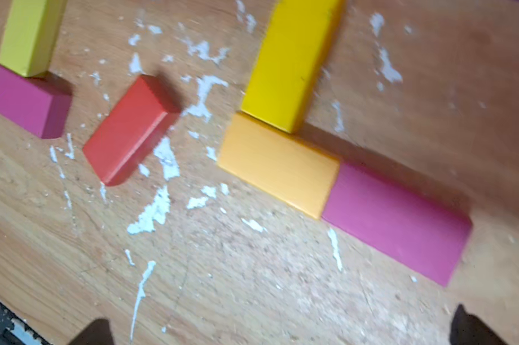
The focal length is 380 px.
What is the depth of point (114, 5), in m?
0.241
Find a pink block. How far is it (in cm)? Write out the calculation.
Location: (409, 227)
Endpoints: (382, 251), (410, 191)
Size in the image = √((410 − 382)² + (251 − 191)²) = 66 px
Actual size ≈ 2.8 cm
Distance from the camera = focal length × actual size ÷ size in the image = 380 × 2.8 ÷ 66 = 16.1 cm
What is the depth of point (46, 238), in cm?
26.0
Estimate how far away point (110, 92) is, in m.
0.242
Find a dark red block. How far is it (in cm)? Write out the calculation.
Location: (127, 135)
Endpoints: (96, 173), (165, 89)
Size in the image = √((165 − 96)² + (173 − 89)²) = 109 px
Actual size ≈ 6.3 cm
Distance from the camera = focal length × actual size ÷ size in the image = 380 × 6.3 ÷ 109 = 22.0 cm
